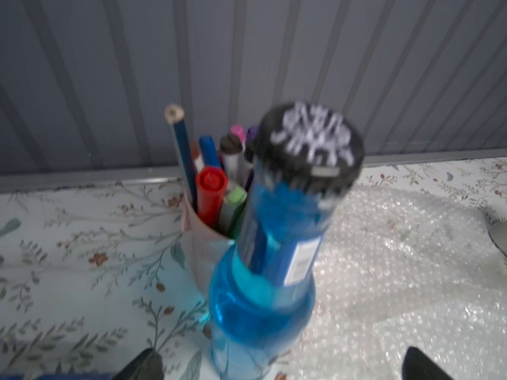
Determine the left-right offset of the blue bottle from the fingertips. Use m.

0.006 m to the right.

